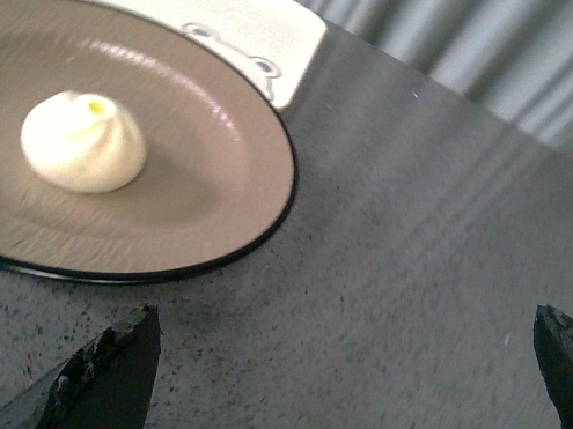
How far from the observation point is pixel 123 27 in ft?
1.033

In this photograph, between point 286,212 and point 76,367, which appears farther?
point 286,212

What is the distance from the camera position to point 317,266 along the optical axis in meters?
0.304

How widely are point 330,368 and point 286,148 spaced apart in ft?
0.441

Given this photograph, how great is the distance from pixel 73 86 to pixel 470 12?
0.537 m

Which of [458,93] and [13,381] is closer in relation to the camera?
[13,381]

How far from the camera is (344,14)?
63.2 centimetres

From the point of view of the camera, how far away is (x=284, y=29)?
0.537 meters

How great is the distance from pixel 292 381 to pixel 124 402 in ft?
0.550

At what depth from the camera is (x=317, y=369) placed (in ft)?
0.820

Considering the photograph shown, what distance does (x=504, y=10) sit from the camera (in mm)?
581

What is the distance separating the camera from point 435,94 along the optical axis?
610mm

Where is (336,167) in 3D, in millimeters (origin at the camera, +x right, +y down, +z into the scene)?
(43, -41, 394)

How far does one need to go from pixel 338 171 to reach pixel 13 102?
0.781 feet

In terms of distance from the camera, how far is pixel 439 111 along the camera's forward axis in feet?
1.890

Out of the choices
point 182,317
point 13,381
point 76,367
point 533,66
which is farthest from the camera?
point 533,66

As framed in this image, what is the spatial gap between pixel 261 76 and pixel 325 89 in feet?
0.261

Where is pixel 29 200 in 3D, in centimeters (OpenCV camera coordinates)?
(-11.9, -0.6, 21.6)

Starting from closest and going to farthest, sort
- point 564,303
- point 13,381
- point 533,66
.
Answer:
point 13,381
point 564,303
point 533,66

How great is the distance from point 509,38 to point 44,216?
0.630 m

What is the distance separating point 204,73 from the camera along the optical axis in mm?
322

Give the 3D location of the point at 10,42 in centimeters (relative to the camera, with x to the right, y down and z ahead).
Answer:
(-16.1, -10.1, 27.2)

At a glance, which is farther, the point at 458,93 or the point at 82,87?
the point at 458,93
